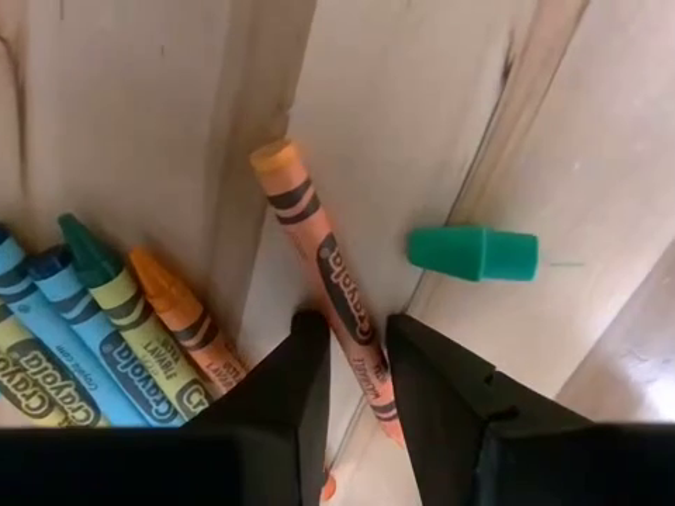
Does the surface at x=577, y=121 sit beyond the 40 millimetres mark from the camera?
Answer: Yes.
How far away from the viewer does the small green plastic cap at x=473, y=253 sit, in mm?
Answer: 91
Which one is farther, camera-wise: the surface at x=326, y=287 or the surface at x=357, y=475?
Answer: surface at x=357, y=475
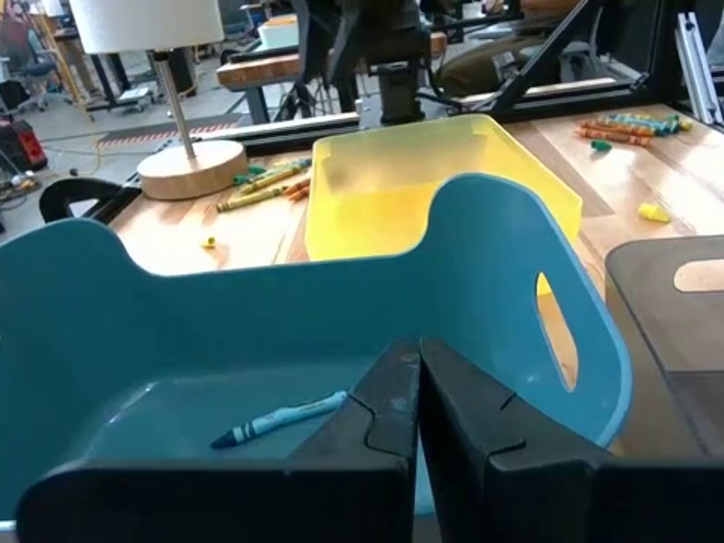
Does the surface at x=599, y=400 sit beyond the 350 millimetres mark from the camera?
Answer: No.
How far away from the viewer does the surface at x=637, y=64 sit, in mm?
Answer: 677
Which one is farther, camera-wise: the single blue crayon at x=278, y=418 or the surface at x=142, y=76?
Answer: surface at x=142, y=76
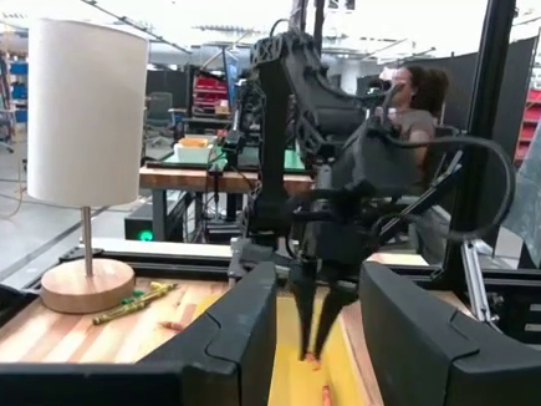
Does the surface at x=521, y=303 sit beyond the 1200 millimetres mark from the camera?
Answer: No.
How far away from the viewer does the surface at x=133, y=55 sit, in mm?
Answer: 561
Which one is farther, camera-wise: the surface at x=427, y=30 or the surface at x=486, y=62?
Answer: surface at x=427, y=30
